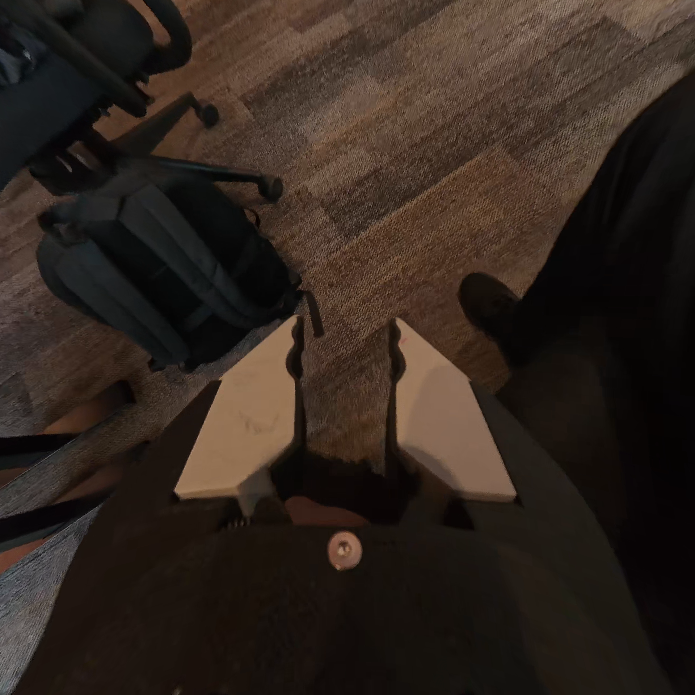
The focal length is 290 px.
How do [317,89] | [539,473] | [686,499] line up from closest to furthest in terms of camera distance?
[539,473], [686,499], [317,89]

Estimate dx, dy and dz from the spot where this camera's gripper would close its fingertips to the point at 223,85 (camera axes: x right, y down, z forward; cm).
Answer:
(-42.4, -87.9, 84.5)

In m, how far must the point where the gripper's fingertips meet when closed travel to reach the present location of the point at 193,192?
0.430

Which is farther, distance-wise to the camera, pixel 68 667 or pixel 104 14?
pixel 104 14

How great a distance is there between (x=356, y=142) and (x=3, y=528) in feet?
4.160

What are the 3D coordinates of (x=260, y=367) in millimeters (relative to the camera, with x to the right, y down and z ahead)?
(-29, 7, 98)

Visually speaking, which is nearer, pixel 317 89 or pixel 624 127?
pixel 624 127

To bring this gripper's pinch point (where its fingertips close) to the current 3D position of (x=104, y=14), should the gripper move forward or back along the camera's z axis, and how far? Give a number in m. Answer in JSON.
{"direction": "forward", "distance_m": 0.283}

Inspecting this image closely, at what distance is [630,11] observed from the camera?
0.849 meters

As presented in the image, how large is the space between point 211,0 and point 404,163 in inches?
41.62

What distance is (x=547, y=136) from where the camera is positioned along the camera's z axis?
79.9 centimetres

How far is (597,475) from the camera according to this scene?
19.3cm

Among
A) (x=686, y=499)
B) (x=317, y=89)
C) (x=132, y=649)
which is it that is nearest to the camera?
(x=132, y=649)

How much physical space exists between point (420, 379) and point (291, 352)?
0.046 meters

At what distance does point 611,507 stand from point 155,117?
117.4 cm

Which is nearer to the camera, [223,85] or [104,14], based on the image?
[104,14]

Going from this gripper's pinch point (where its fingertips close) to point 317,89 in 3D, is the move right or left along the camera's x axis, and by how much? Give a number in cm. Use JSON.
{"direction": "left", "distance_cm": 9.7}

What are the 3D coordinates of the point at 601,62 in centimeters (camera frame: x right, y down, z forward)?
(72.0, -80.7, 82.6)

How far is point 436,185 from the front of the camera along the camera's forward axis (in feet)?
2.666

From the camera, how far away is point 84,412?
779 mm

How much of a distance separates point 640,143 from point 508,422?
0.302 m

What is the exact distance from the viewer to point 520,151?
2.627 ft

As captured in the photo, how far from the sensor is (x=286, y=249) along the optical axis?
0.833m

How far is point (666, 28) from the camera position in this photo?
82.1 cm

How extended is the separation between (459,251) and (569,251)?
0.508 m

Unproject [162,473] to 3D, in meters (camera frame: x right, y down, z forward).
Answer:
(-0.042, 0.029, 0.066)

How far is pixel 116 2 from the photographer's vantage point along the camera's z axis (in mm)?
448
